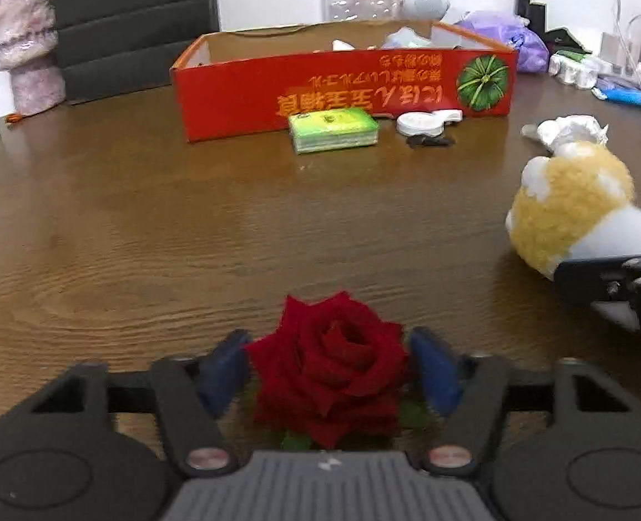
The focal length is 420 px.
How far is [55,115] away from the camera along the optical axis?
503 mm

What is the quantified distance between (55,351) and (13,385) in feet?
0.098

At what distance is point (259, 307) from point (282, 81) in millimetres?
218

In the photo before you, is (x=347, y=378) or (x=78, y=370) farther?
(x=347, y=378)

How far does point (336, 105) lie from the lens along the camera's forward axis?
0.349 meters

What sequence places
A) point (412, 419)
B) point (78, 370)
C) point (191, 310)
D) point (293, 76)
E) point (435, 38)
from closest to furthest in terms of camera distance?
1. point (78, 370)
2. point (412, 419)
3. point (191, 310)
4. point (293, 76)
5. point (435, 38)

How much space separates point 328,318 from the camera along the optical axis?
0.439ft

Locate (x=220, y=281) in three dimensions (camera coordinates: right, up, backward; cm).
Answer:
(-5.1, -1.1, -20.8)

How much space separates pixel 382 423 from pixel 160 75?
23.10 inches

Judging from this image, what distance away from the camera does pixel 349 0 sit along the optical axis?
0.569 meters

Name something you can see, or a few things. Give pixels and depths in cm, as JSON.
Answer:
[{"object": "red rose", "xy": [329, 372], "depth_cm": 11.8}, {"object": "white round case", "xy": [418, 121], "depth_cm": 34.1}, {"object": "red cardboard box", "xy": [333, 97], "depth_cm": 34.3}, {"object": "green tissue pack", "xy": [333, 130], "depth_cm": 30.8}]

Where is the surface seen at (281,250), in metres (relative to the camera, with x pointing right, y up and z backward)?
(-0.021, 0.005, -0.225)

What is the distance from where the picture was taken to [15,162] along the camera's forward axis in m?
0.376

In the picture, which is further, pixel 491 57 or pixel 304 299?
pixel 491 57

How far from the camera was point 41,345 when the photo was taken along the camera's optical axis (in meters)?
0.174

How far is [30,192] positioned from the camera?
0.309 metres

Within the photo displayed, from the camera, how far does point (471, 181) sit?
0.276m

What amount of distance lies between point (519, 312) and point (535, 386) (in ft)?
0.337
